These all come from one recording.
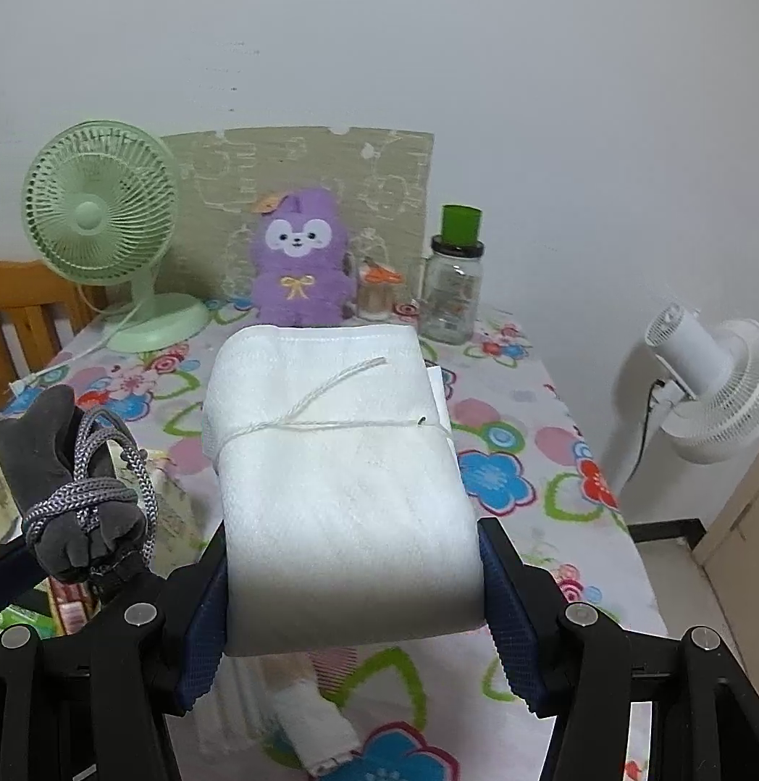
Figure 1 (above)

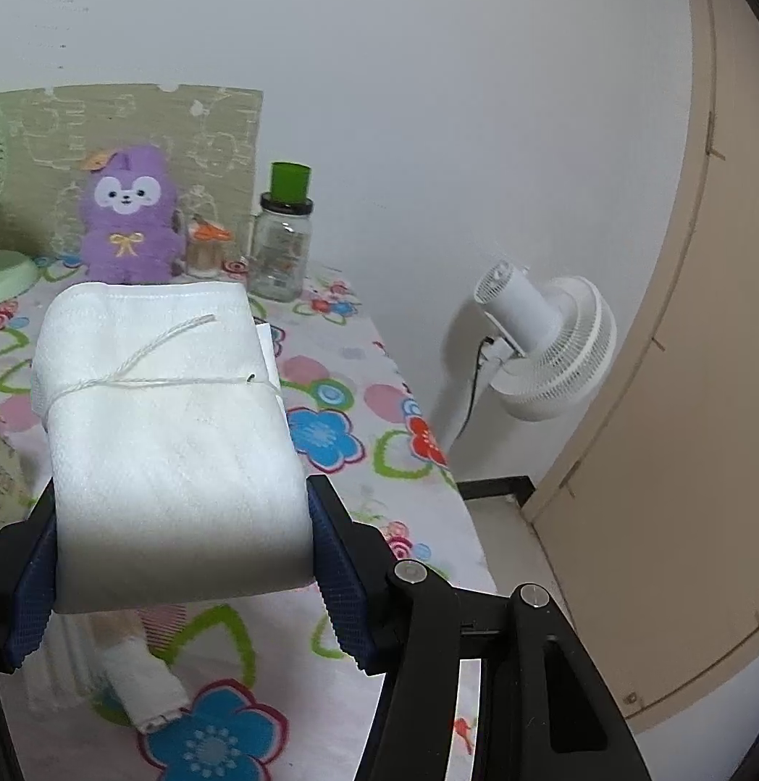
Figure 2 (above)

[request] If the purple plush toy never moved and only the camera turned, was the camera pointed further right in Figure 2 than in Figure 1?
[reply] yes
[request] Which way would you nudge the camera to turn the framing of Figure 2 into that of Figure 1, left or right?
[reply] left
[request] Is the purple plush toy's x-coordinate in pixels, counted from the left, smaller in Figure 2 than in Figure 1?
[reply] yes
